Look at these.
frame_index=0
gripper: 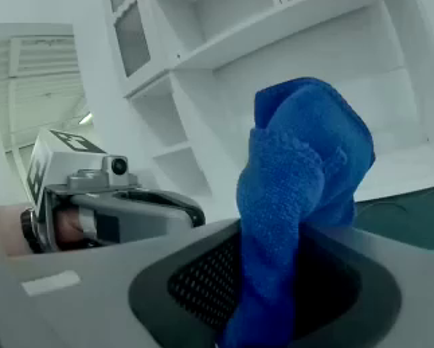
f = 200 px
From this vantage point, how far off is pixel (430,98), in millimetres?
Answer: 304
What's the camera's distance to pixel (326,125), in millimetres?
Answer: 86
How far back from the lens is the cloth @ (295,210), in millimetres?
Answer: 85
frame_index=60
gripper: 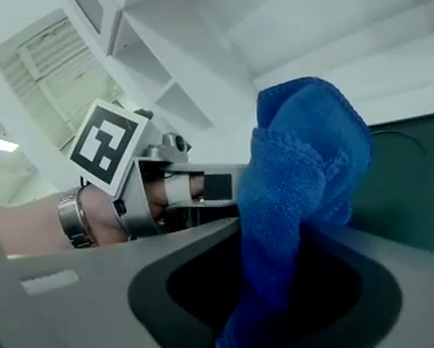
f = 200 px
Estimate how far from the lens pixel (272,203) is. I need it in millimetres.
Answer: 85
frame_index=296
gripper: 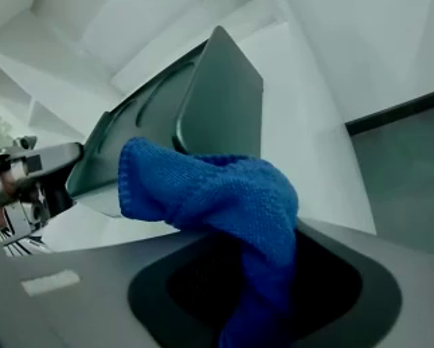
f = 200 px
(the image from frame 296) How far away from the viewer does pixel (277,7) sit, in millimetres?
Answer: 229
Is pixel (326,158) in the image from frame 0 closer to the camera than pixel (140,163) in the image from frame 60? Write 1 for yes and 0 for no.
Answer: 1
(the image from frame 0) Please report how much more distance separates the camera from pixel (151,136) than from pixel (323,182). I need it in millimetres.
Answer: 789
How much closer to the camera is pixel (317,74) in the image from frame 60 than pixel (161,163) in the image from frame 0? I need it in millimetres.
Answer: 406
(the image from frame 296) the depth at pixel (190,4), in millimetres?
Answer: 445
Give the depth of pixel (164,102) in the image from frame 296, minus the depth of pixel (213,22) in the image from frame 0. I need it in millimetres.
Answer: -519
